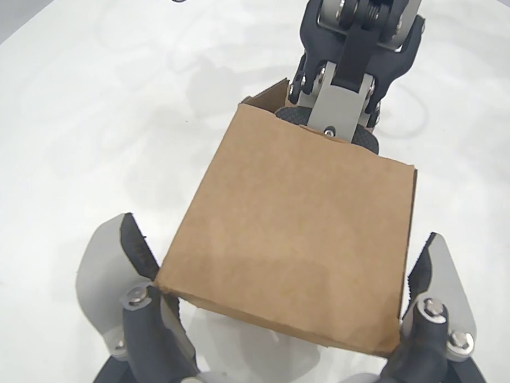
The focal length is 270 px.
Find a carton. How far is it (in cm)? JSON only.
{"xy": [296, 235], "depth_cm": 9.4}
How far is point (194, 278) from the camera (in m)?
0.082
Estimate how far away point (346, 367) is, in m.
0.153
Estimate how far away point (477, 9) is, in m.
0.348
